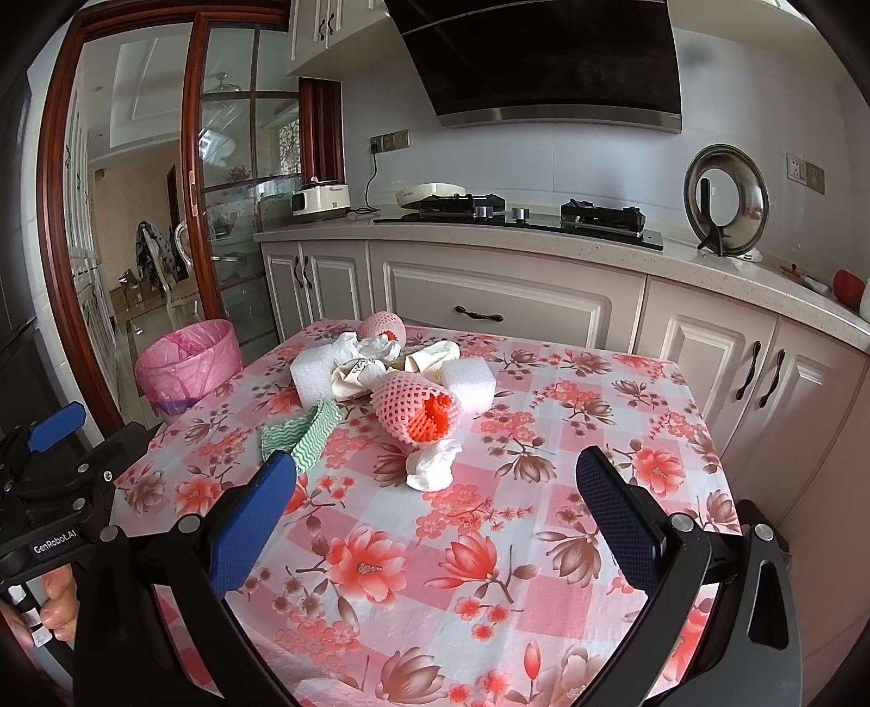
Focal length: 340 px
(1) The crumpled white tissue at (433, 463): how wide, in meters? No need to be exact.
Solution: Approx. 0.05m.
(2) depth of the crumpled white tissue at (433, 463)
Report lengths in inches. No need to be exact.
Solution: Approx. 12in.
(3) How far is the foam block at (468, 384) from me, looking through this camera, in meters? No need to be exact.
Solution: Approx. 0.42m.
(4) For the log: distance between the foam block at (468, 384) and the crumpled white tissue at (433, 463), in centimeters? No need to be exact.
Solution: Approx. 14cm.
